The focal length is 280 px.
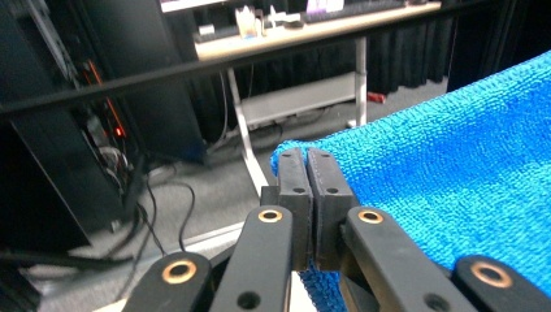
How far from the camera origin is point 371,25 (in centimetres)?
94.2

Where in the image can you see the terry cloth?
[455, 189]

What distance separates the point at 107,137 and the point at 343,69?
63.87 inches

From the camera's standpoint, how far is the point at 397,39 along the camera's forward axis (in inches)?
80.40

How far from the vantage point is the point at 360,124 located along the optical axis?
176.4 centimetres

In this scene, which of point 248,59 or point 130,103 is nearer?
point 248,59

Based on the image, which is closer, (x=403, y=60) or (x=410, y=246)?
(x=410, y=246)

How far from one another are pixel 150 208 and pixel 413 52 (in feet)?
7.018

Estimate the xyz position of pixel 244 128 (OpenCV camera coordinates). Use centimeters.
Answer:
(-17.1, -15.6, 155.7)

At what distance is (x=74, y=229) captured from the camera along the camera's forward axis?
1148 millimetres

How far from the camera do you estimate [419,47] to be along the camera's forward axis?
6.966ft

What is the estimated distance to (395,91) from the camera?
2293 mm

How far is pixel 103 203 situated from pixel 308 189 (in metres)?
1.430

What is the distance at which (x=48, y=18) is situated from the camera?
1.369m

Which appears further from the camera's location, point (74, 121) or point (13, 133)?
point (74, 121)

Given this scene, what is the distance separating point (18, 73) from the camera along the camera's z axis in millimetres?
960

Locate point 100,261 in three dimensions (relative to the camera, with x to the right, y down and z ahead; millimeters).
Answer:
(-707, 426, 1130)

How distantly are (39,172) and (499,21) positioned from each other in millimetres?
1826
